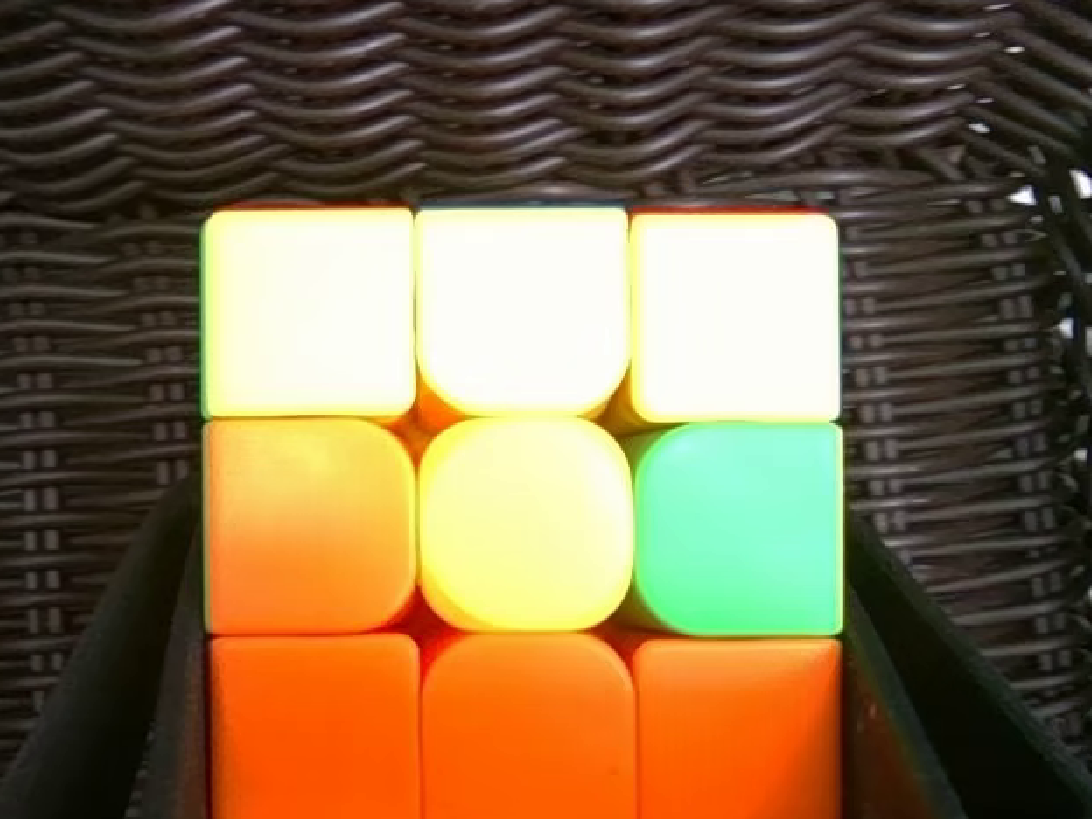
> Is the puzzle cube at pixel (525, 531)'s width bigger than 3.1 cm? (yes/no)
No.
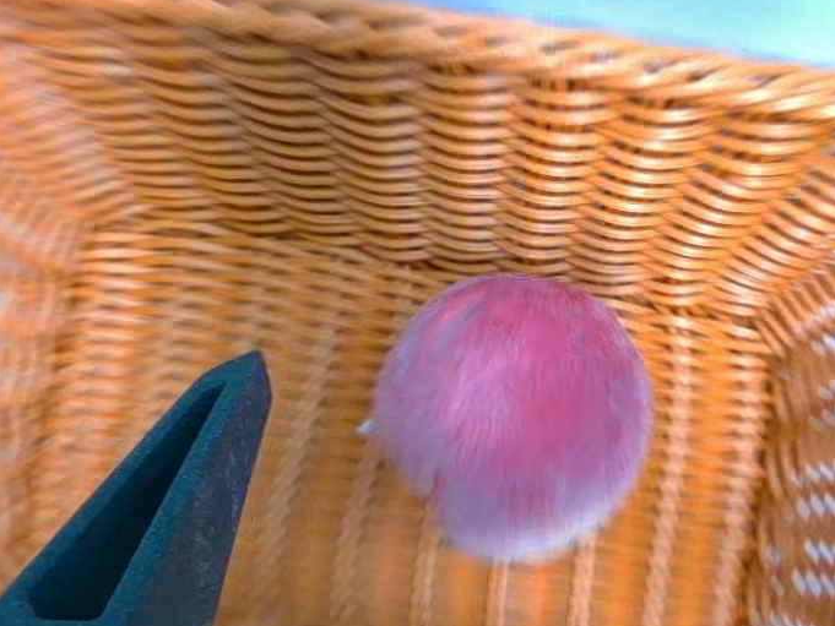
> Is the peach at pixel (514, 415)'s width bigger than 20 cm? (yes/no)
No.
